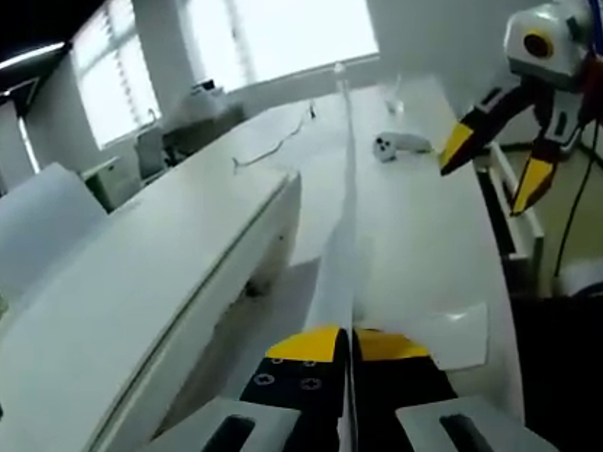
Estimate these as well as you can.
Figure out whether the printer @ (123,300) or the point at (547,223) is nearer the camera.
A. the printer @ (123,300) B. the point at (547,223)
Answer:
A
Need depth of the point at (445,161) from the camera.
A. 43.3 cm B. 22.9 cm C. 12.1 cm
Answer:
B
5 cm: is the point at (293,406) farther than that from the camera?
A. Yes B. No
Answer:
A
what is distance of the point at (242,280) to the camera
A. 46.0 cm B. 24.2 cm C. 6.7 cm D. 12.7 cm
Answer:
B
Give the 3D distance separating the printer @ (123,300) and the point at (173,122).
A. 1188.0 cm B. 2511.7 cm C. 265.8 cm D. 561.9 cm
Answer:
C
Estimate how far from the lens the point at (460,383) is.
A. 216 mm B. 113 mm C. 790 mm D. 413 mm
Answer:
A
